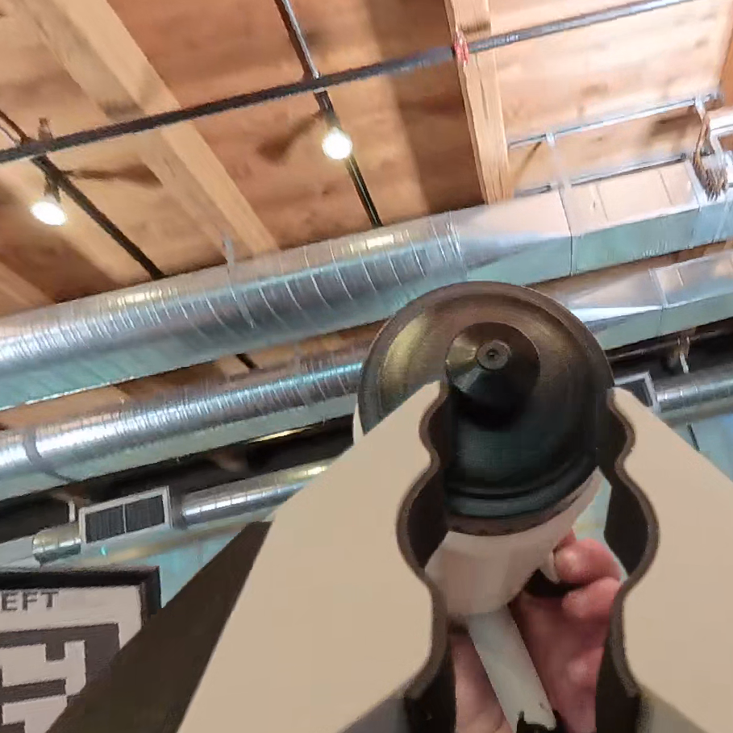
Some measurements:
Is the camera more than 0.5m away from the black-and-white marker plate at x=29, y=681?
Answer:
Yes
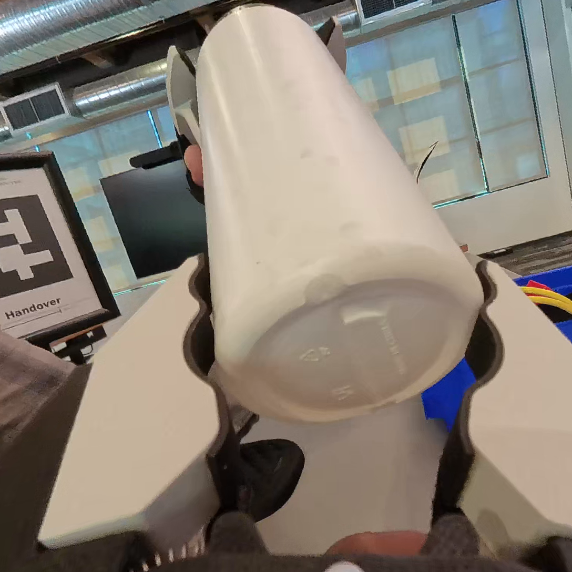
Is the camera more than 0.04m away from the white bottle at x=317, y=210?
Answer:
Yes
